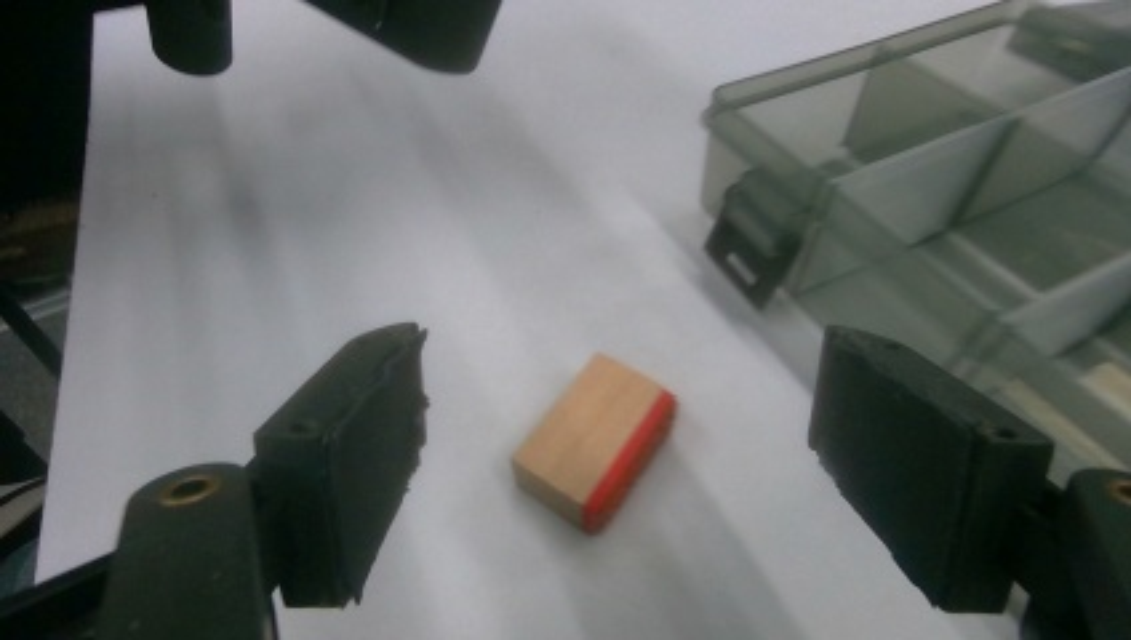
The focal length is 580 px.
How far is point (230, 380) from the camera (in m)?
0.16
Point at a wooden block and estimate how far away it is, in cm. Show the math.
Position in the image: (580, 460)
Endpoints: (550, 504), (639, 375)
Span in the image = √((639 - 550)² + (504 - 375)²) = 157 px
Physical span ≈ 3.6 cm
Depth = focal length × physical span / span in the image = 580 × 3.6 / 157 = 13.3 cm
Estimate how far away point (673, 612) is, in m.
0.12
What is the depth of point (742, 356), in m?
0.16
